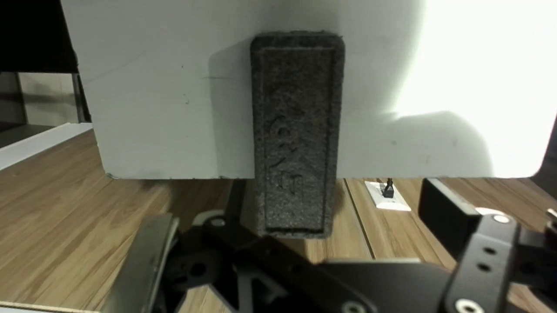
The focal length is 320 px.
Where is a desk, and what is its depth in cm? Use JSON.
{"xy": [75, 220], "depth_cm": 63.5}
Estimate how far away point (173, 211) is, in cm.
69.3
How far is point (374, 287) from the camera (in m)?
0.086
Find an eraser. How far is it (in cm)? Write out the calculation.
Pixel: (297, 134)
Endpoints: (297, 31), (297, 238)
Size in pixels = 238 - 31 = 207 px
Real size ~ 11.4 cm
Distance from the camera = focal length * real size / size in pixels = 320 * 11.4 / 207 = 17.6 cm
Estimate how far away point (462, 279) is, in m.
0.079
